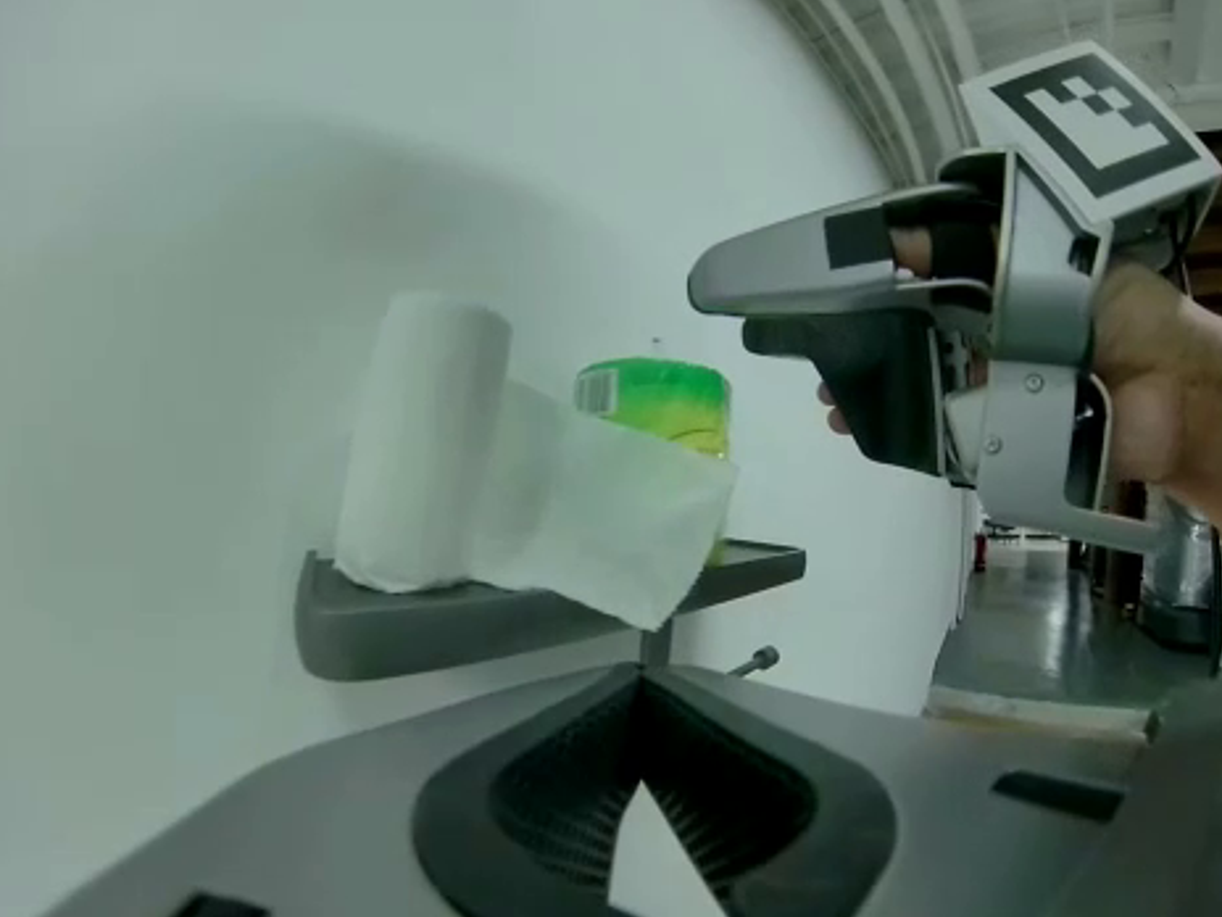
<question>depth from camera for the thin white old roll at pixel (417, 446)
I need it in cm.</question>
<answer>11.9 cm</answer>
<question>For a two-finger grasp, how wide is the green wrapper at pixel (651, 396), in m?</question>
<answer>0.037 m</answer>
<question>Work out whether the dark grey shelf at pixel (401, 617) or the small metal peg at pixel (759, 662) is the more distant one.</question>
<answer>the small metal peg</answer>
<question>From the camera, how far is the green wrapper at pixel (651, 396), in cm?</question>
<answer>18.4 cm</answer>
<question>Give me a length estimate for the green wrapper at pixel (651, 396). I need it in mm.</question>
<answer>79 mm</answer>
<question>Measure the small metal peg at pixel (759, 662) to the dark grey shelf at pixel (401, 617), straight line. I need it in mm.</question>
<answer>254 mm</answer>
